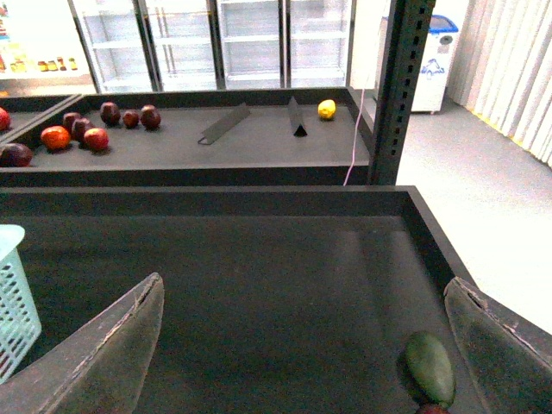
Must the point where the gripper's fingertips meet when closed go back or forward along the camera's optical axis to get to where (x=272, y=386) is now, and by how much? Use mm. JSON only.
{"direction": "forward", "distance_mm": 369}

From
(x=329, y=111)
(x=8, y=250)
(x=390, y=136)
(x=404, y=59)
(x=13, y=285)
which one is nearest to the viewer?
(x=8, y=250)

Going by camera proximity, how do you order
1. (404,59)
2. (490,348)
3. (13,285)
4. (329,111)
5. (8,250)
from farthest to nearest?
(329,111) → (404,59) → (13,285) → (8,250) → (490,348)

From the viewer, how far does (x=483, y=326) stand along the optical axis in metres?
0.083

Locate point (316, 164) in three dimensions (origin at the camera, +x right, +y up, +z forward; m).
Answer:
(0.102, 0.118, 0.863)

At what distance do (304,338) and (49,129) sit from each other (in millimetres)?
1115

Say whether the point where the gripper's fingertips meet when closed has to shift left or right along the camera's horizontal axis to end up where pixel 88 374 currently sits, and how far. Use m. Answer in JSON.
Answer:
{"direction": "left", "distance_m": 0.044}

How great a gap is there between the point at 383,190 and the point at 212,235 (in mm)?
393

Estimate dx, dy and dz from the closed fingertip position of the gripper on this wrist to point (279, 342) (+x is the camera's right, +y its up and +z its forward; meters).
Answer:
(-0.004, -0.180, 0.427)

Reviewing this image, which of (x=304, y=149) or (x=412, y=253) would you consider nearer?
(x=412, y=253)

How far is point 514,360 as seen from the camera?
7.4 centimetres

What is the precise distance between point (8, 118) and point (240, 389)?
4.829 ft

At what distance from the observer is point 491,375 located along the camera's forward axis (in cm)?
8.1

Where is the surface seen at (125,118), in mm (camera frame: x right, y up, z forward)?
(-570, 351, 1291)

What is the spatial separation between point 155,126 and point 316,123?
601mm

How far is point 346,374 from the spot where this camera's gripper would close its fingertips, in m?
0.440

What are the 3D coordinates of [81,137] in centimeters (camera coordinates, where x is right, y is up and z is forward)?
(-67.3, 25.5, 117.8)

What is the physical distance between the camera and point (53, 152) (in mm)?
1137

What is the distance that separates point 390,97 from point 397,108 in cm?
2.8

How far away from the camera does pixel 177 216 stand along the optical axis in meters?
0.814

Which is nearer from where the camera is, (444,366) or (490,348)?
(490,348)

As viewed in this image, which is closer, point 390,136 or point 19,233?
point 19,233

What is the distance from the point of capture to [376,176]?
31.60 inches

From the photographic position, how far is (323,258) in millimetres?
687

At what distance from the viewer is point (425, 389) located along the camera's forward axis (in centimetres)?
43.7

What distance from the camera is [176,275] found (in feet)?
2.141

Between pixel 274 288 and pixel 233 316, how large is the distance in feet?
0.302
